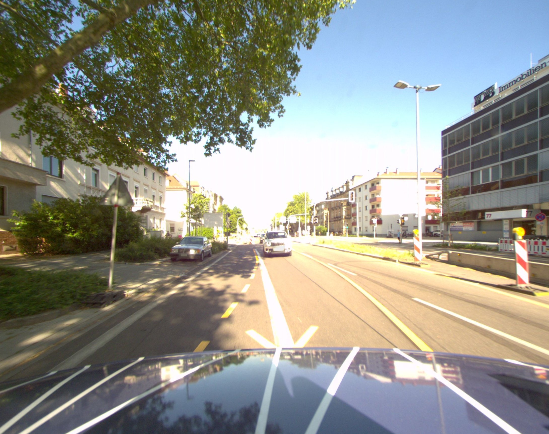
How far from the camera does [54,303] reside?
4313 mm

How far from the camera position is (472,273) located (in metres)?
7.80

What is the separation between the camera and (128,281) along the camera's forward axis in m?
7.93

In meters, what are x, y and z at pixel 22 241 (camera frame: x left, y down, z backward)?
(13.91, 1.39, -12.91)

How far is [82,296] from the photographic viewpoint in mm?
4885

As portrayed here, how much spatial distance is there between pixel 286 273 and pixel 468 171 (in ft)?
114

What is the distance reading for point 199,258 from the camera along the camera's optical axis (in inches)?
496

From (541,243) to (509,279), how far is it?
12071 millimetres

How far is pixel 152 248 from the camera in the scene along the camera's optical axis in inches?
579

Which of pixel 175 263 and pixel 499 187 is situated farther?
pixel 499 187

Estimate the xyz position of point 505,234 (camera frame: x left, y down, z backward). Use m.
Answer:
(-27.22, 2.12, -26.26)

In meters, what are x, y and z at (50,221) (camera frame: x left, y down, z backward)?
(12.62, 0.30, -13.25)

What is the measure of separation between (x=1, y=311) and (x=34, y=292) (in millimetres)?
565

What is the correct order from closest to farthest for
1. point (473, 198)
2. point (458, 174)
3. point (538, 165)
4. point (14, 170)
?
point (14, 170) < point (538, 165) < point (473, 198) < point (458, 174)

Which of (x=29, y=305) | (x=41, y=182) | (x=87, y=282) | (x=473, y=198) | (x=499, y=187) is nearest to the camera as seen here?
(x=29, y=305)

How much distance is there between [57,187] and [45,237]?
739 centimetres

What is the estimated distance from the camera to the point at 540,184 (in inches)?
898

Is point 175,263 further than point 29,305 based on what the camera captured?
Yes

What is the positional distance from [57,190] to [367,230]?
191 ft

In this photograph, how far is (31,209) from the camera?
537 inches

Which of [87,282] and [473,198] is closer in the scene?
[87,282]

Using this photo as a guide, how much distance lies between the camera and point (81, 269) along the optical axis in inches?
387

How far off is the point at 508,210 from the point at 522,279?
97.3 feet
